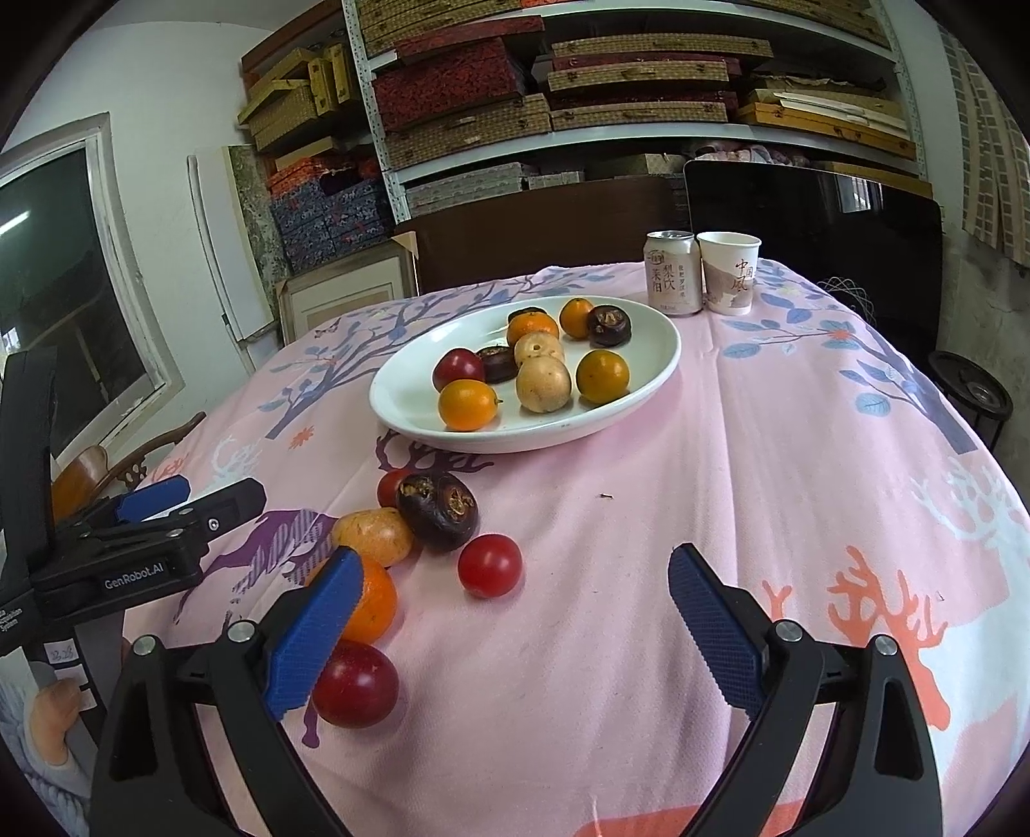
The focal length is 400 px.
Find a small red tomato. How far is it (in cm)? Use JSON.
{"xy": [490, 565], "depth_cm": 16.9}
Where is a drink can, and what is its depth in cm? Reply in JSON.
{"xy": [673, 274], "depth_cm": 37.3}
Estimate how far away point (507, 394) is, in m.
0.316
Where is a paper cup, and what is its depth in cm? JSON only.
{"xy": [729, 271], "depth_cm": 34.5}
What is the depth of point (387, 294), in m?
1.235
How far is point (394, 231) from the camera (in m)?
1.196
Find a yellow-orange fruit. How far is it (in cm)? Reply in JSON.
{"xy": [374, 536], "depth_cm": 18.2}
